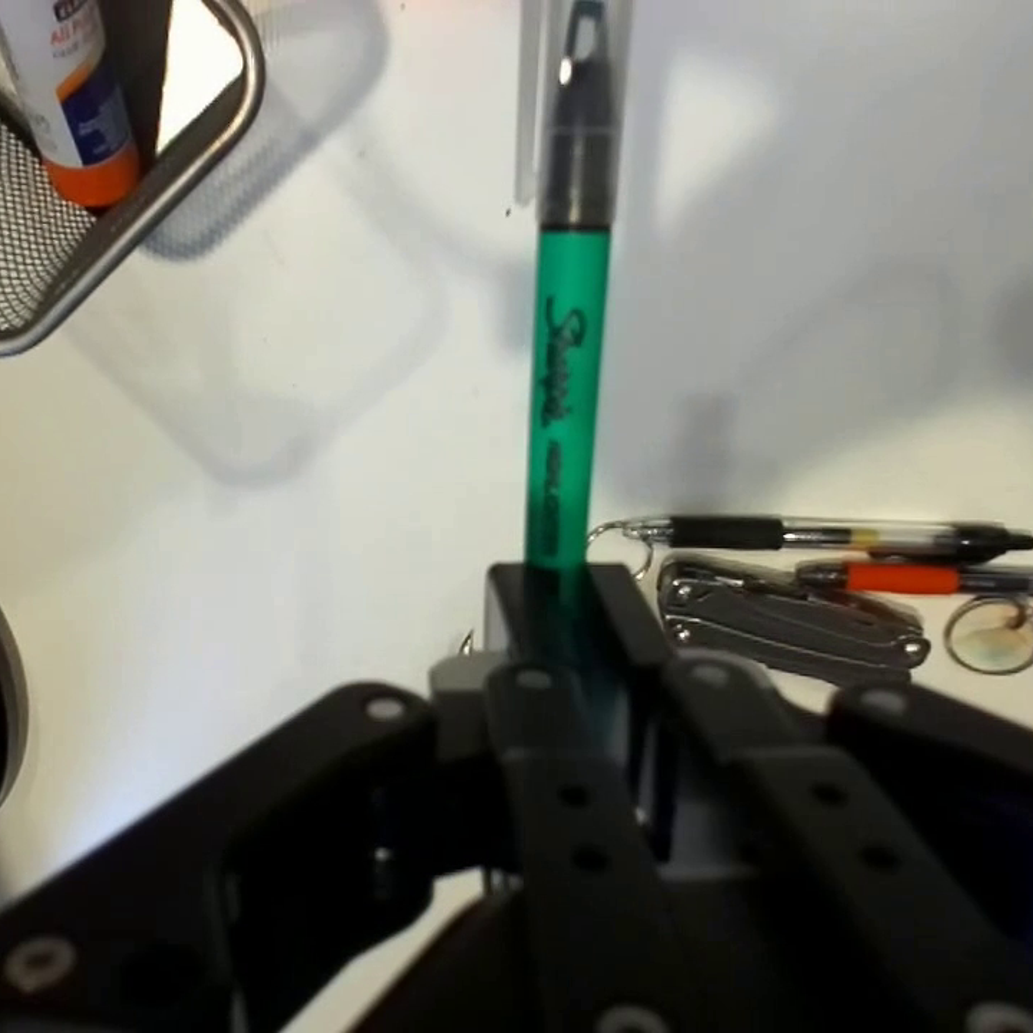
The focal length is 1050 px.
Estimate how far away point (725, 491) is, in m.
0.368
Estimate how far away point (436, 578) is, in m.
0.386
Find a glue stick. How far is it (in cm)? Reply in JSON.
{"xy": [53, 40], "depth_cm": 25.5}
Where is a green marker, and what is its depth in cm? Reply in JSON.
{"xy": [576, 203], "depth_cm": 14.8}
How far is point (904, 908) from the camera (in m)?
0.081
